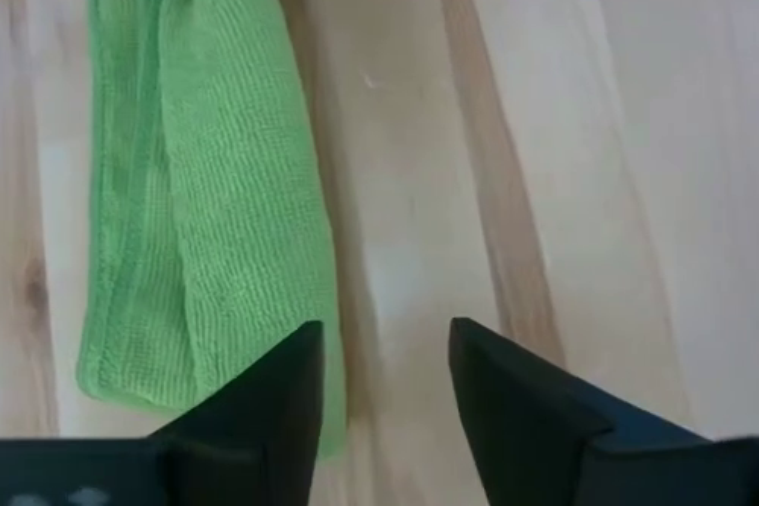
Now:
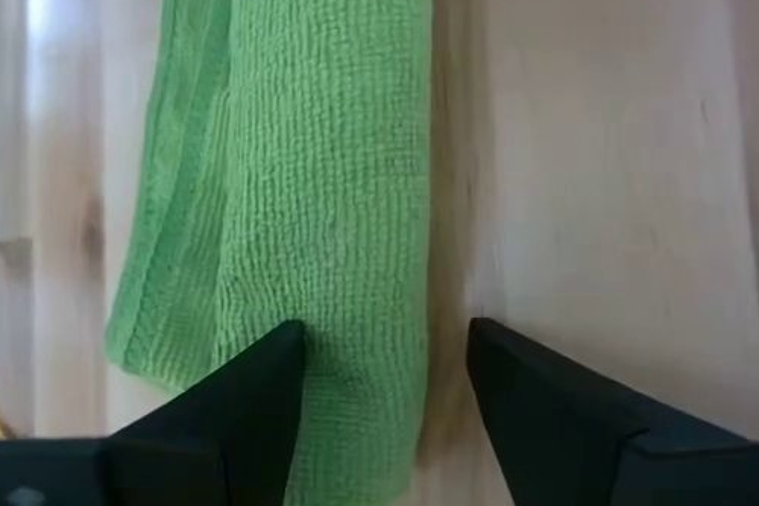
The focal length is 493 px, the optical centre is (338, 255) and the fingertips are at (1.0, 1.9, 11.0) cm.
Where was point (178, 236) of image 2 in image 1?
[130, 279]
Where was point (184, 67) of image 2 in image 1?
[117, 155]
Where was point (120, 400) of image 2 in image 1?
[72, 431]
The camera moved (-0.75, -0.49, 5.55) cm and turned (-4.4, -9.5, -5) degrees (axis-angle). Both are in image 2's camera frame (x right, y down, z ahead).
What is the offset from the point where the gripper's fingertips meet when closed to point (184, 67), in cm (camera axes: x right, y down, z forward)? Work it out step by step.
Match in image 1: (117, 155)
Lens distortion: small
Corrected for the turn = (117, 155) rotated by (4.4, 9.5, 5) degrees = (216, 107)
Disparity in y = 107 - 67 = 40 px
Pixels from centre = 107 - 255 = -148 px
Depth = (focal length * move down - pixels from centre * move ahead) / disparity = (493 * (-0.49) - (-148) * 5.55) / 40 = (-241.57 - (-821.4)) / 40 = 579.83 / 40 = 14.5 cm
Right of the camera = (x - centre x) * depth / focal length = (184 - 338) * 14.5 / 493 = -4.5 cm
Down from the camera = (y - centre y) * depth / focal length = (67 - 255) * 14.5 / 493 = -5.5 cm
Offset = (right, down, depth) - fingertips = (-4.5, -5.5, 14.5) - (1.0, 1.9, 11.0) = (-5.5, -7.4, 3.5) cm
If I closed now, would that point be between the fingertips? no
